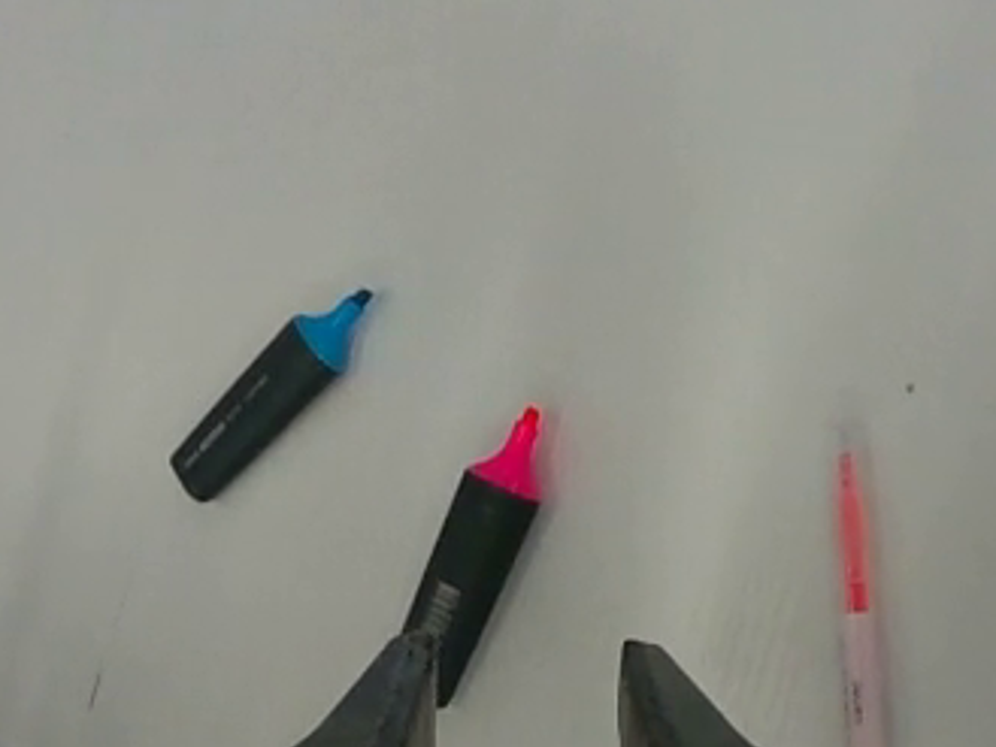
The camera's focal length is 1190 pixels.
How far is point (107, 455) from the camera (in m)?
0.460
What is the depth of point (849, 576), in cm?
33.0
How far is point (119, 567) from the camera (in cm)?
45.0
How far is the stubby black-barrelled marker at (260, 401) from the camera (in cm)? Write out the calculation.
Real size ≈ 9.7 cm
Opposite edges: (182, 480), (370, 292)
Size in pixels = √((370 − 182)² + (480 − 292)²) = 266 px
Distance = focal length × real size ÷ size in pixels = 1190 × 9.7 ÷ 266 = 43.4 cm
